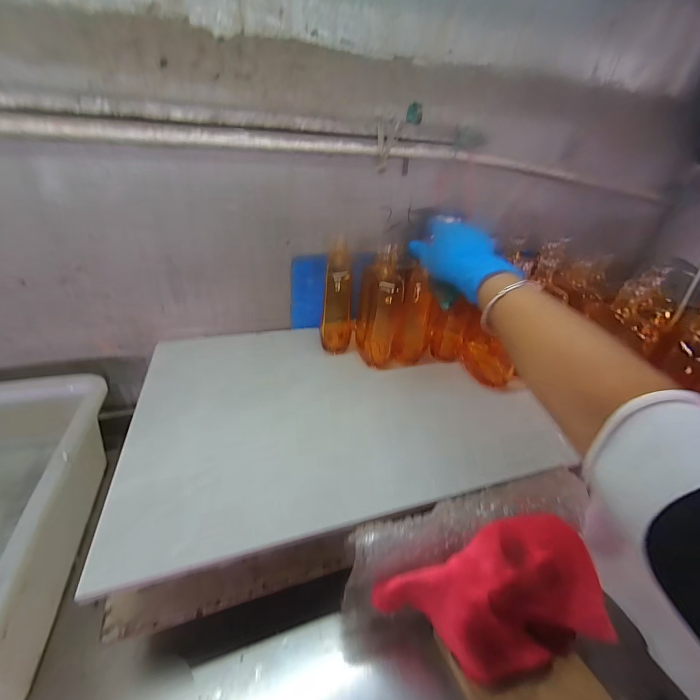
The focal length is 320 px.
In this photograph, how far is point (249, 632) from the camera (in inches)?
15.77

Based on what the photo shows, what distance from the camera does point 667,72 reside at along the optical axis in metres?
0.695

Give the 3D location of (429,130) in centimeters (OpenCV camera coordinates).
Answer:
(12.8, -35.1, 51.6)

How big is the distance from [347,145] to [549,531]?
1.794 feet

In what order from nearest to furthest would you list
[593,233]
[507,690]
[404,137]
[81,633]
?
[507,690]
[81,633]
[404,137]
[593,233]

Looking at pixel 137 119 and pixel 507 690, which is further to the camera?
pixel 137 119

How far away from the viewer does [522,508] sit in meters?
0.341

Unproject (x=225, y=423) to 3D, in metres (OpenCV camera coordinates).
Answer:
(-0.161, 0.094, 0.416)

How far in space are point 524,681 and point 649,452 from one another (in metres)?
0.284

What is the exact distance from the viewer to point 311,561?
35.7 cm

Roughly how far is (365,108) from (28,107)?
1.341 ft

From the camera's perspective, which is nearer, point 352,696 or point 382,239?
point 352,696

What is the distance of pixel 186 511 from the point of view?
13.06 inches

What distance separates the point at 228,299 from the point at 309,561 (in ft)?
1.410

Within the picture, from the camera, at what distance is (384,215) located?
579 millimetres

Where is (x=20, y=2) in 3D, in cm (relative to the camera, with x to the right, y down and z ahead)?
(-37.1, -39.1, 36.4)

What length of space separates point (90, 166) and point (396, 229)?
0.460 m

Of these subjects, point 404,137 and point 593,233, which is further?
point 593,233

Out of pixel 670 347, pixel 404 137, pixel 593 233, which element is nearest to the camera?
pixel 670 347

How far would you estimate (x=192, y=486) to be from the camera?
0.348m

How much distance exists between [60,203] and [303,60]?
387 millimetres

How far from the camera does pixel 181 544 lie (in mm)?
312

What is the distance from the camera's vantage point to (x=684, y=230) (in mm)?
796
